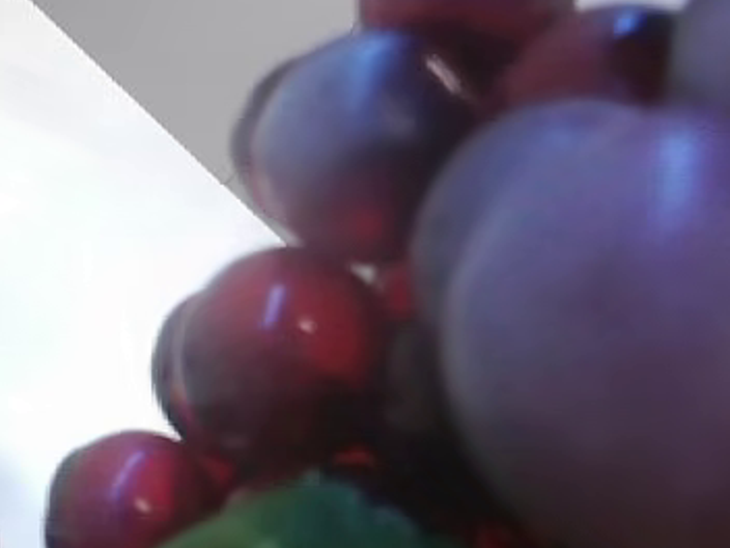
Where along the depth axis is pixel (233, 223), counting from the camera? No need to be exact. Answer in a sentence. The estimated depth of pixel (233, 223) from the camera is 71 cm.
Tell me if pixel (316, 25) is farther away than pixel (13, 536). Yes
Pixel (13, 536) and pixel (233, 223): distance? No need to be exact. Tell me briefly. Straight-line distance, pixel (13, 536) to pixel (233, 223): 34 cm.
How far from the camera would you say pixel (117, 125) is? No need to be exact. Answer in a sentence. Measured from the camera, pixel (117, 125) is 70 cm away.
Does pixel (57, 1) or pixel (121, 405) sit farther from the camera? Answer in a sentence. Checking pixel (57, 1) against pixel (121, 405), the farther from the camera turns out to be pixel (57, 1).
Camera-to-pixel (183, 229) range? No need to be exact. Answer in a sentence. From the look of it, pixel (183, 229) is 66 cm from the camera.
